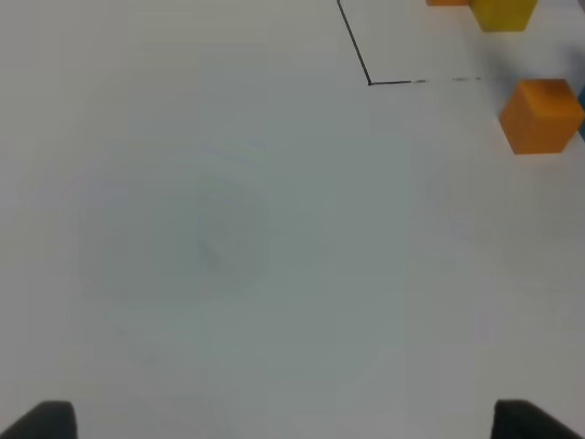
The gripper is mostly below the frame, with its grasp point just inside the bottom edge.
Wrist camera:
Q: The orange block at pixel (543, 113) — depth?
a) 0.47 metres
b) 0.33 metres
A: a) 0.47 metres
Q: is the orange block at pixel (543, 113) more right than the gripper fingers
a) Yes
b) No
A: a) Yes
